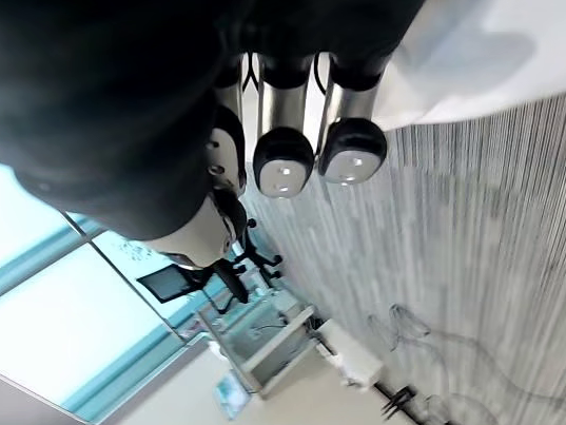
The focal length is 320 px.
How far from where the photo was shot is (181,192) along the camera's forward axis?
0.299ft

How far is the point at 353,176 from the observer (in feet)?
0.413

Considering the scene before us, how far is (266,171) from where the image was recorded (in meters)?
0.121

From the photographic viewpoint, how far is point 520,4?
6.17 inches

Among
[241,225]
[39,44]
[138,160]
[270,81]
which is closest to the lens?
[39,44]

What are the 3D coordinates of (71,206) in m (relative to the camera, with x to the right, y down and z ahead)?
(-0.055, -0.002, 0.079)

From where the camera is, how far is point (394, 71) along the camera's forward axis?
0.219 meters

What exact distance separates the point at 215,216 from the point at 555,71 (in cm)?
18.5

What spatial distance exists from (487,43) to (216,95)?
15.6 centimetres

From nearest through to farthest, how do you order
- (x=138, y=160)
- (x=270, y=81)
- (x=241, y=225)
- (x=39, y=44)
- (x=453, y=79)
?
(x=39, y=44) < (x=138, y=160) < (x=270, y=81) < (x=241, y=225) < (x=453, y=79)

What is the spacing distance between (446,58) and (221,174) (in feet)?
0.491

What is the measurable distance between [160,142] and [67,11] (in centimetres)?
2.9

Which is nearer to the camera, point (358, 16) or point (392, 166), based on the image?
point (358, 16)

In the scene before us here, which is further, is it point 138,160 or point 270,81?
point 270,81

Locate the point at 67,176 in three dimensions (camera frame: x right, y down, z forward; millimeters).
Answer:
(-48, -8, 67)

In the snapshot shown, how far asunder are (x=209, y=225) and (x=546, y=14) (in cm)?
17.5

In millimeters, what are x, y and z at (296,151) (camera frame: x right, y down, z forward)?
(5, -21, 113)

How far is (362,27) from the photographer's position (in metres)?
0.079

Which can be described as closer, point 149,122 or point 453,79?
point 149,122

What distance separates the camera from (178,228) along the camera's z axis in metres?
0.102

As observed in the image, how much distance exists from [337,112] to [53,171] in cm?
8.7

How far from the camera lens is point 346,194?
103.8 cm

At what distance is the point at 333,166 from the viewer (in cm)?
11.9
